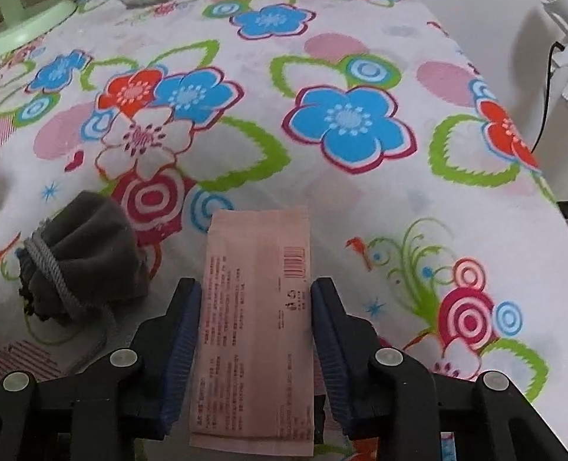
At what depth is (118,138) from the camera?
8.43 inches

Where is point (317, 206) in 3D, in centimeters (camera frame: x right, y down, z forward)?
(1.6, -1.2, 17.6)

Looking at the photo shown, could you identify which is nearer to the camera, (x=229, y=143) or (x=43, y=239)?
(x=43, y=239)

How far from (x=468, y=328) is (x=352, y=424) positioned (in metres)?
0.093

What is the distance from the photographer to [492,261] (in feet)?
0.504

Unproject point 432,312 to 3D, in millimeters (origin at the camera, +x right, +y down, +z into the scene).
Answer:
(63, 36, 142)

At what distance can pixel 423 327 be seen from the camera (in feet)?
0.456

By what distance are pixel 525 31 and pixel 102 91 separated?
0.714 meters

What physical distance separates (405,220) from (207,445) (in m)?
0.130

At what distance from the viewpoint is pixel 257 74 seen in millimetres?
247

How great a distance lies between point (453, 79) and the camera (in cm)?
24.3

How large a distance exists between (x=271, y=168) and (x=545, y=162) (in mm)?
960

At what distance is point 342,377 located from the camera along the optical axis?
0.261 feet

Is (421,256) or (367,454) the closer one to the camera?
(367,454)

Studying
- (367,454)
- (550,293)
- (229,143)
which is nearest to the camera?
(367,454)

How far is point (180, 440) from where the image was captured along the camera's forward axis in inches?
4.57

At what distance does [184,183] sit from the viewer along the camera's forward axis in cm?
18.7

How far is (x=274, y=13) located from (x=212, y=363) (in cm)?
33.6

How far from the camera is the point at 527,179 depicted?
18.2 centimetres

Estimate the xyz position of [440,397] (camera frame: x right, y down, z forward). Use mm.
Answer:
(37, 39, 73)

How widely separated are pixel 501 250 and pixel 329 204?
0.091 metres

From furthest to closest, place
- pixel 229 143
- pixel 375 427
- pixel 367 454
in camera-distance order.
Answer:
pixel 229 143, pixel 367 454, pixel 375 427
